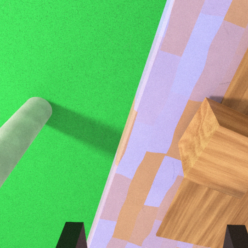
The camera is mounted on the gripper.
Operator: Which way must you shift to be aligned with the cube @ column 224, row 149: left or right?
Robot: right
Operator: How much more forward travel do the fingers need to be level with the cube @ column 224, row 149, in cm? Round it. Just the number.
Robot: 3
